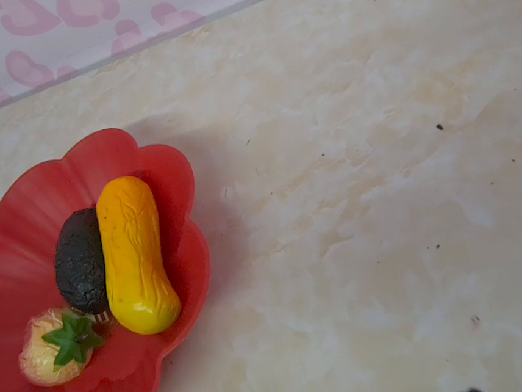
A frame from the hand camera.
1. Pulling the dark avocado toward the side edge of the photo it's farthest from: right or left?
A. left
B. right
B
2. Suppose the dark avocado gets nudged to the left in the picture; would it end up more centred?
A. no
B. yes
A
